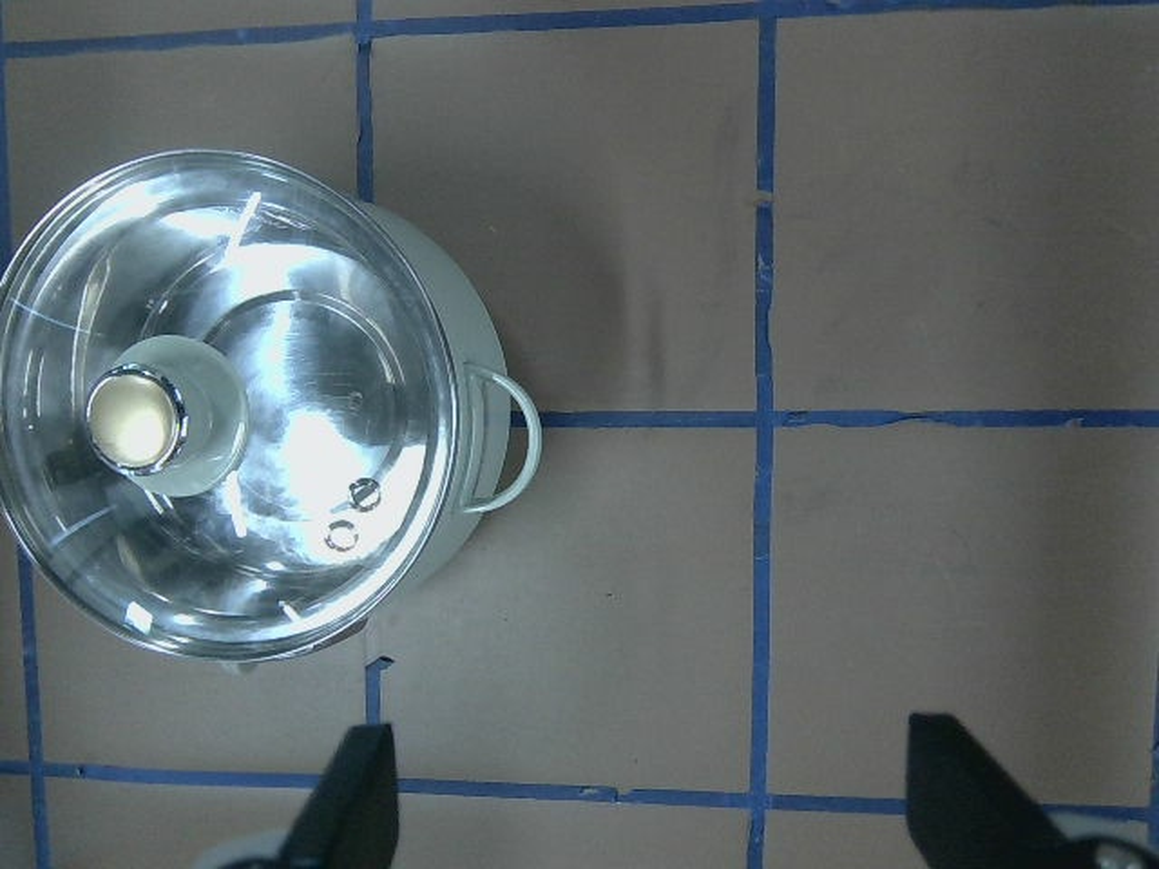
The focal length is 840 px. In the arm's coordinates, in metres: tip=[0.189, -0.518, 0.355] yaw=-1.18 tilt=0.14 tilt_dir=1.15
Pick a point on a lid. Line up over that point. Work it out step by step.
Lid: at (227, 372)
Spot straight below the gripper: (661, 521)
Offset right in the image ≈ -0.189 m
Offset up in the image ≈ 0.087 m
Image right, in the arm's axes = (cos(yaw), sin(yaw)) = (cos(-1.18), sin(-1.18)) = (0.381, -0.925)
Image up, in the arm's axes = (-sin(yaw), cos(yaw)) = (0.925, 0.381)
Move = offset right × image right + offset up × image up = -0.189 × (0.381, -0.925) + 0.087 × (0.925, 0.381) = (0.008, 0.208) m
Target = tip + move = (0.189, -0.518) + (0.008, 0.208) = (0.197, -0.310) m
Distance to move = √(0.008² + 0.208²) = 0.208 m
Lined up before the move (within 0.02 m)? 0.208 ≥ 0.02, so no
